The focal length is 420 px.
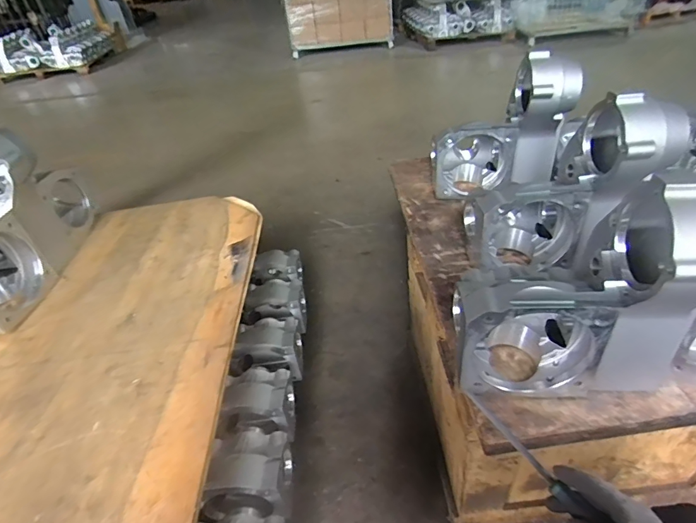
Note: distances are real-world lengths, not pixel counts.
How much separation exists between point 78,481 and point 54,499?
31 mm

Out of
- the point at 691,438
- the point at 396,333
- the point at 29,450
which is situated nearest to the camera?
the point at 29,450

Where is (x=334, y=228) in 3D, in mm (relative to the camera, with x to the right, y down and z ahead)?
(-57, -148, 1913)

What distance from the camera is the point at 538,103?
89.0cm

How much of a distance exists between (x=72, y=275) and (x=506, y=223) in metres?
0.977

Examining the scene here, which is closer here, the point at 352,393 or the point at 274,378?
the point at 274,378

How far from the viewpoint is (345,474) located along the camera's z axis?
3.430 ft

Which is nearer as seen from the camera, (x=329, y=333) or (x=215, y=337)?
(x=215, y=337)

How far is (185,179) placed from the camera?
276.3 cm

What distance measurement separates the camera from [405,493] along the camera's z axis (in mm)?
990

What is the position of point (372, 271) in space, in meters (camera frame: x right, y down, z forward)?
(0.101, 0.040, 1.700)

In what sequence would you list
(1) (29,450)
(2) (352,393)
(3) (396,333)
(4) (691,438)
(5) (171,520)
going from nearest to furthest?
(5) (171,520), (1) (29,450), (4) (691,438), (2) (352,393), (3) (396,333)

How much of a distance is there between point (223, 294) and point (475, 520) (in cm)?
72.4

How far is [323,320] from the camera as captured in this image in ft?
4.921

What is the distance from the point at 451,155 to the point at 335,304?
700 mm

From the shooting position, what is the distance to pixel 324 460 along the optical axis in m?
1.084

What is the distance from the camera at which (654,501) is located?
85.4 centimetres

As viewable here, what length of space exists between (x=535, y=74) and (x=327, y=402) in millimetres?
985

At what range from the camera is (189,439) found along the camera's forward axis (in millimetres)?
624

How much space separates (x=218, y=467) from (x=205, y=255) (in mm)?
455

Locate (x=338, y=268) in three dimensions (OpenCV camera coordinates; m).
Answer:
(-0.036, 0.030, 1.706)

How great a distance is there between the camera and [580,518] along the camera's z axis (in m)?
0.430

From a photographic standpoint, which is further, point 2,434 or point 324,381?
point 324,381
